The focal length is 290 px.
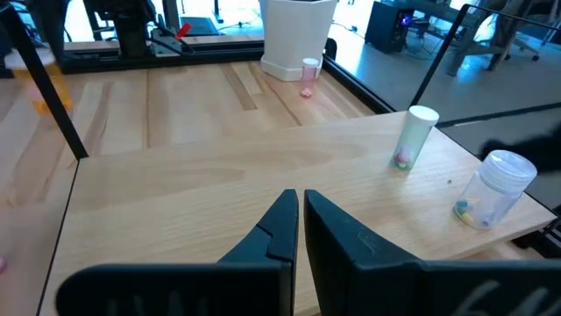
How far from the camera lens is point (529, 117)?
7.413 ft

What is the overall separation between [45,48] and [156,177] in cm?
20.6

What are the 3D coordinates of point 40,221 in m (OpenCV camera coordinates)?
(-0.223, 0.059, 0.266)

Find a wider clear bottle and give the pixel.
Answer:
(493, 188)

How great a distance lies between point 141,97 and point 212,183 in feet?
0.948

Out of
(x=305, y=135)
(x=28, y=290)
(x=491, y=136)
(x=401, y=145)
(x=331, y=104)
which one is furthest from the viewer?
(x=491, y=136)

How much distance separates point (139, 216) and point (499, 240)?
0.289 metres

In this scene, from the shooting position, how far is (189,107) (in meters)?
0.446

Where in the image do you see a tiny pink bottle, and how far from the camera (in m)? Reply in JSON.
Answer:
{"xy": [308, 76], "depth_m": 0.484}

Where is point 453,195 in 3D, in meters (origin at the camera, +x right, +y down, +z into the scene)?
(0.162, 0.034, 0.264)

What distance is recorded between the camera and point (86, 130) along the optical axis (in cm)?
38.3

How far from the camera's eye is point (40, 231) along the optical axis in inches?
10.16

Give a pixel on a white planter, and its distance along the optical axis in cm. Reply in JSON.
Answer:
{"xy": [296, 39], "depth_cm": 49.7}

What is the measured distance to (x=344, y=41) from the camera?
11.289 feet

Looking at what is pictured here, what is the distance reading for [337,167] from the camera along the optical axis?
28.5 centimetres

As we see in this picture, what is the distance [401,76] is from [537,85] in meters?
1.325

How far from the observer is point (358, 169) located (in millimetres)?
284

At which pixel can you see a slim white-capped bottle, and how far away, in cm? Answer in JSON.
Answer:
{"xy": [413, 137], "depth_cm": 27.1}

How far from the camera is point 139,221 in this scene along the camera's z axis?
0.721ft

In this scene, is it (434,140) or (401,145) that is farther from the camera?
(434,140)

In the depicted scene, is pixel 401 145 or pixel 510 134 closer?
pixel 401 145
